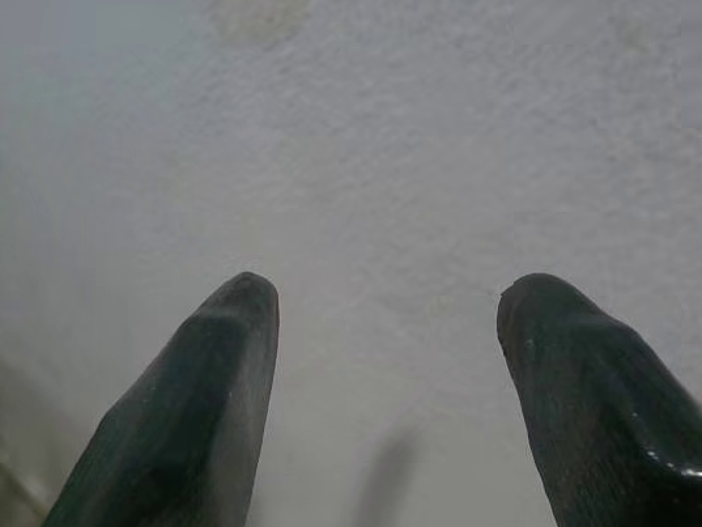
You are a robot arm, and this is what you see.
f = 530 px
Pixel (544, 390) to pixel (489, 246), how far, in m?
Somewhere around 0.072 m.

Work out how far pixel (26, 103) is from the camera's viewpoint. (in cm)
Depth: 26.5 cm.

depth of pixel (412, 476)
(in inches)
Around 8.6 in.

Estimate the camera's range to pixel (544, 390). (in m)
Approximately 0.082 m.

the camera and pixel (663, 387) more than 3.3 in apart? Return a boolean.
False

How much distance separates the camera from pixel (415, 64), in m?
0.137 m from the camera.

